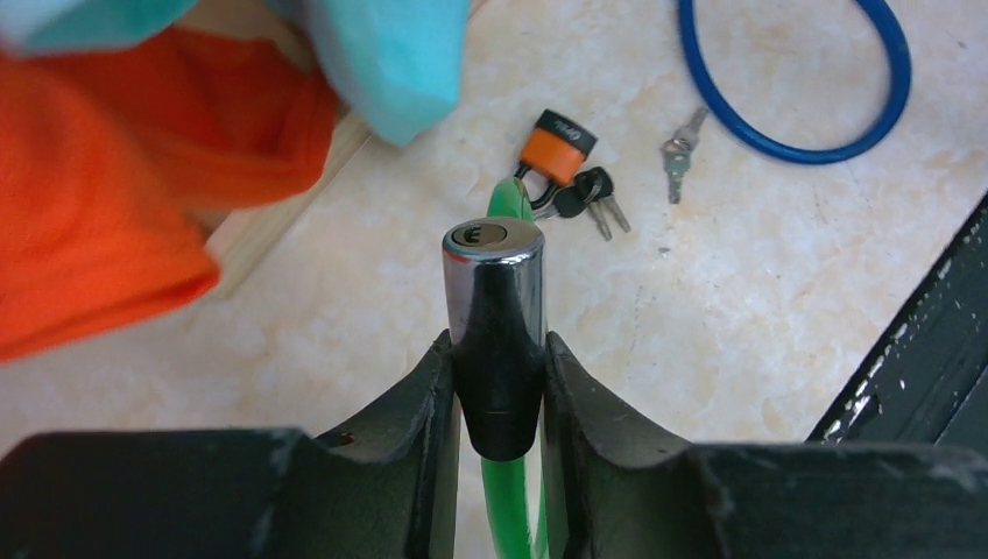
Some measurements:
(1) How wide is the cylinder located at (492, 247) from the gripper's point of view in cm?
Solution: 1.9 cm.
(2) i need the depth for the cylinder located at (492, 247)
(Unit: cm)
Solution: 9.5 cm.
